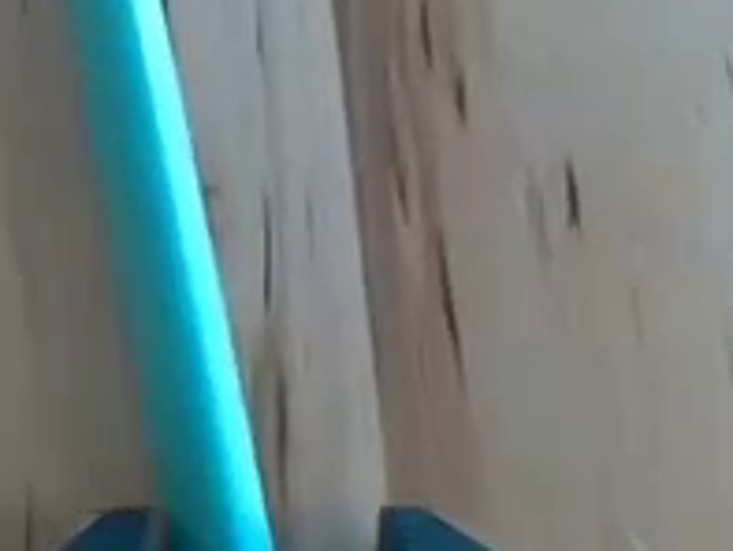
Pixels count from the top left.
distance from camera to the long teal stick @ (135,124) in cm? From where the picture was taken, the long teal stick @ (135,124) is about 10.6 cm away.
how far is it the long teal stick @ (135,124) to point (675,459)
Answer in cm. The straight-line distance between the long teal stick @ (135,124) and point (675,459) is 5.6 cm.
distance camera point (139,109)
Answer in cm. The z-distance from the camera to point (139,109) is 10.6 cm.
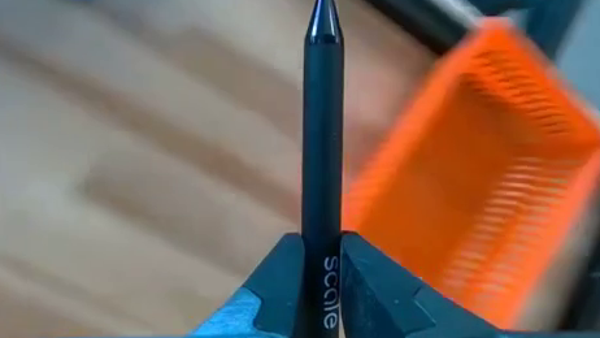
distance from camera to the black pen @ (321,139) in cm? From where the picture was taken, the black pen @ (321,139) is about 9.7 cm away.
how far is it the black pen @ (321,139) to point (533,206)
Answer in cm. The straight-line distance between the black pen @ (321,139) and point (533,206) is 25.4 cm.
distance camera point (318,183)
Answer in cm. The z-distance from the camera to point (318,183) is 9.7 cm.
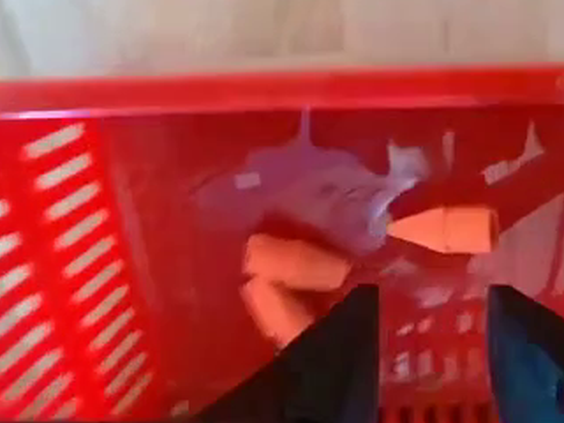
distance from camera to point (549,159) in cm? From where the picture was taken, point (549,159) is about 12.8 cm away.
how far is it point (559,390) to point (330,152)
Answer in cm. The straight-line distance between point (559,390) and point (330,152) is 8.5 cm.
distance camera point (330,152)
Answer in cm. The z-distance from the camera to point (330,152) is 13.8 cm.
